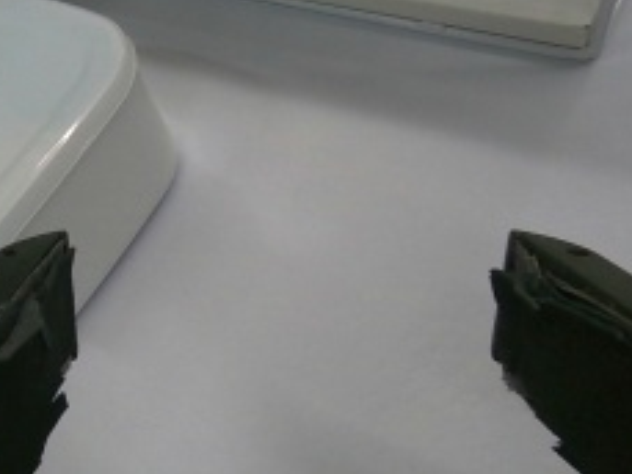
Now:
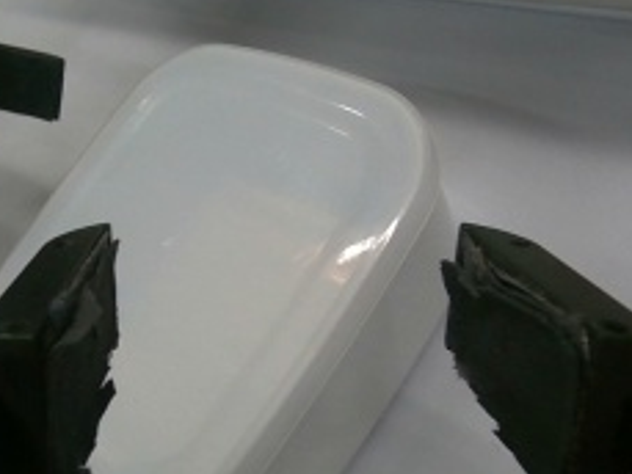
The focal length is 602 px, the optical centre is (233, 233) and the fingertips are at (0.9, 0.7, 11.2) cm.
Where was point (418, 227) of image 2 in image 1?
[116, 103]
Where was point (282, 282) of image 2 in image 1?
[17, 141]
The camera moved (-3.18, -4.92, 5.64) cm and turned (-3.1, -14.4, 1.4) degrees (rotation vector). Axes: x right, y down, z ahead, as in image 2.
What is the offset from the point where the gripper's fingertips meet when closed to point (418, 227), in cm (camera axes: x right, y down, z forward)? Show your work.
In image 1: (116, 103)
Lens distortion: small
With the camera's turn undone = (116, 103) rotated by (3.1, 14.4, -1.4) degrees = (265, 72)
Disparity in y = 72 - 227 = -155 px
Pixels from centre = 72 - 233 = -161 px
Depth = (focal length · move down - pixels from centre · move ahead) / disparity = (602 · (-4.92) - (-161) · 5.64) / (-155) = (-2961.84 - (-908.04)) / (-155) = -2053.8 / (-155) = 13.3 cm
Right of the camera = (x - centre x) · depth / focal length = (418 - 233) · 13.3 / 602 = 4.1 cm
Down from the camera = (y - centre y) · depth / focal length = (227 - 233) · 13.3 / 602 = -0.1 cm
Offset = (right, down, depth) - fingertips = (4.1, -0.1, 13.3) - (0.9, 0.7, 11.2) = (3.2, -0.8, 2.1) cm
If I closed now, would that point be between the fingertips? no
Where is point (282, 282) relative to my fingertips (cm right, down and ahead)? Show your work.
In image 1: (17, 141)
Lens distortion: small
With the camera's turn undone = (17, 141) rotated by (3.1, 14.4, -1.4) degrees = (173, 117)
Disparity in y = 117 - 282 = -165 px
Pixels from centre = 117 - 233 = -116 px
Depth = (focal length · move down - pixels from centre · move ahead) / disparity = (602 · (-4.92) - (-116) · 5.64) / (-165) = (-2961.84 - (-654.24)) / (-165) = -2307.6 / (-165) = 14.0 cm
Right of the camera = (x - centre x) · depth / focal length = (282 - 233) · 14.0 / 602 = 1.1 cm
Down from the camera = (y - centre y) · depth / focal length = (282 - 233) · 14.0 / 602 = 1.1 cm
Offset = (right, down, depth) - fingertips = (1.1, 1.1, 14.0) - (0.9, 0.7, 11.2) = (0.2, 0.4, 2.8) cm
If I closed now, would that point be between the fingertips? no
